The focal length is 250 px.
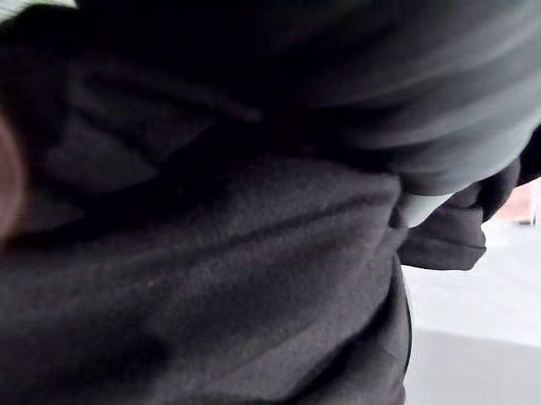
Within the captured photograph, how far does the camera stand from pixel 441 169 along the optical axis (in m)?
0.066

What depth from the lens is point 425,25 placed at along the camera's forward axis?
4.1cm

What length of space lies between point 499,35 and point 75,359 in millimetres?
99

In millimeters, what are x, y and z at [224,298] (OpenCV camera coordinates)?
(-13, 21, 60)

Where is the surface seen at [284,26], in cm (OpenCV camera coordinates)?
(0.1, -3.4, 4.7)

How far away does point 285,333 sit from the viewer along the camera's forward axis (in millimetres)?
61

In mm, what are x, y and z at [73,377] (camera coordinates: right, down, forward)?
(-41, 33, 51)

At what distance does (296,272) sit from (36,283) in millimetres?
55

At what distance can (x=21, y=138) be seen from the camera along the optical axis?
6.2 cm

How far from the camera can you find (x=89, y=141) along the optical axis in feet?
0.213

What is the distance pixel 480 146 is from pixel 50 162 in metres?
0.105

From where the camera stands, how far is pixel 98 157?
0.065 m

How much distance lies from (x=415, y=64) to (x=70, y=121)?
0.261 feet

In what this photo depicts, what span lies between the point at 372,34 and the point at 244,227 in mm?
45

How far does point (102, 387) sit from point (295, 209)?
0.054m

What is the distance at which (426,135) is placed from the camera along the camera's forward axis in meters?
0.058

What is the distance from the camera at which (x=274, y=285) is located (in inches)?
2.45

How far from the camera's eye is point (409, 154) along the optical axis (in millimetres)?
63
